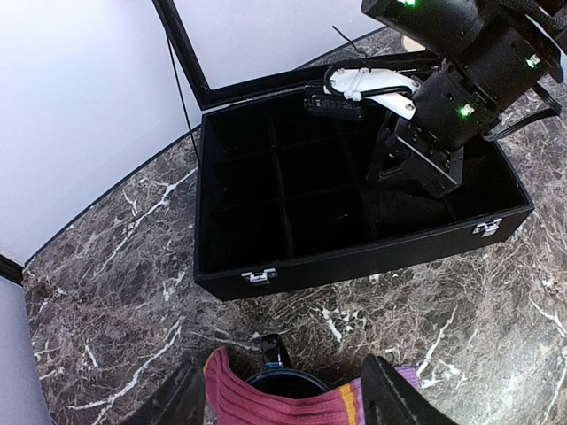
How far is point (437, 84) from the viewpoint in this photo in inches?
6.81

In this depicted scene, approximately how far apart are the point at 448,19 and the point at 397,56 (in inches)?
10.83

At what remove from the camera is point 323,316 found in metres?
0.305

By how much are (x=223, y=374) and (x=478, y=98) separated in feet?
0.890

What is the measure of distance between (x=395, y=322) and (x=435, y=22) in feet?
0.887

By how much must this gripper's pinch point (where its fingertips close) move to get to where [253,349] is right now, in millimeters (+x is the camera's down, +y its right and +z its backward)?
(93, -26, -212)

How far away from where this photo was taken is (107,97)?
0.383 m

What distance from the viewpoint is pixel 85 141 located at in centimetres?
40.4

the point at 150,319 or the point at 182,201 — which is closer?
the point at 150,319

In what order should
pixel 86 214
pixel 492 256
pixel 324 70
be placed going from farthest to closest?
pixel 86 214 → pixel 324 70 → pixel 492 256

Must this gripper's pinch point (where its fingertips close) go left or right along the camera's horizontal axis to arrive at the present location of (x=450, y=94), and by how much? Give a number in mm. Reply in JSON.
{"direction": "right", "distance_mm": 112}

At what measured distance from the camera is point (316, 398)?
0.195 m

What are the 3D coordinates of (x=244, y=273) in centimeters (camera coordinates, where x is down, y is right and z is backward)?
(5.3, -2.8, -26.7)

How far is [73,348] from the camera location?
1.125ft

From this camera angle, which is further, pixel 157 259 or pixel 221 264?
pixel 157 259

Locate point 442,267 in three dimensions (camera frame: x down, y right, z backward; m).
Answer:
(0.060, 0.184, -0.300)

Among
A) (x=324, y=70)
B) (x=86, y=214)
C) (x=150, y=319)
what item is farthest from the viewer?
(x=86, y=214)

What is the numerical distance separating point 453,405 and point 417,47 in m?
0.570

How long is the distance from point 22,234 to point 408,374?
2.052 ft

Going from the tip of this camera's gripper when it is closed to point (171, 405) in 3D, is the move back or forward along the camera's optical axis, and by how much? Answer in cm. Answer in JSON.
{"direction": "back", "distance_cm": 2.9}

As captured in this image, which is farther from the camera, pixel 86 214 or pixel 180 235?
pixel 86 214

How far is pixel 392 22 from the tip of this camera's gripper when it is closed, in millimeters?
176

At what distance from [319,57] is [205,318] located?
493 mm

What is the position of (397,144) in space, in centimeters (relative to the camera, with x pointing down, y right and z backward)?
(-4.7, 8.2, -19.3)

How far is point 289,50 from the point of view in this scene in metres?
0.475

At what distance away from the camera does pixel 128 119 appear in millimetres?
428

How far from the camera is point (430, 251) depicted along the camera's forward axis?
0.908 feet
